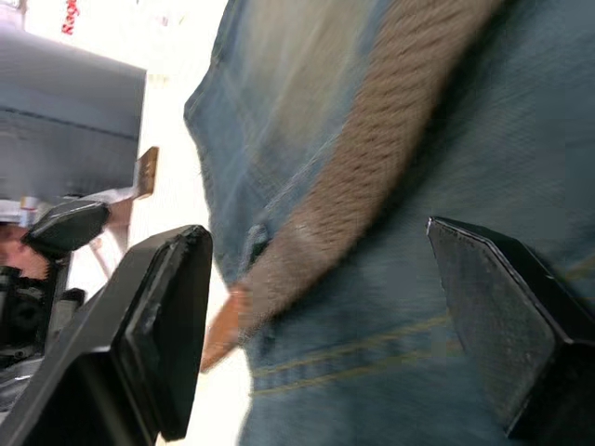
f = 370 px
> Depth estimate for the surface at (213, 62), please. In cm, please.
It's roughly 35.5 cm from the lens.
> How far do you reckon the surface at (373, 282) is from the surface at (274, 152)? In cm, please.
They're about 12.0 cm apart.
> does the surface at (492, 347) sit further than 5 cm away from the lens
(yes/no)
Yes
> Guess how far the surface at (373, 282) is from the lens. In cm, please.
Roughly 12.9 cm.
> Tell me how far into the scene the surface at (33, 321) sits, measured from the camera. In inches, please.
8.3 in or so.
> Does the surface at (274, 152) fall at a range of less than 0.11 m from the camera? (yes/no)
No
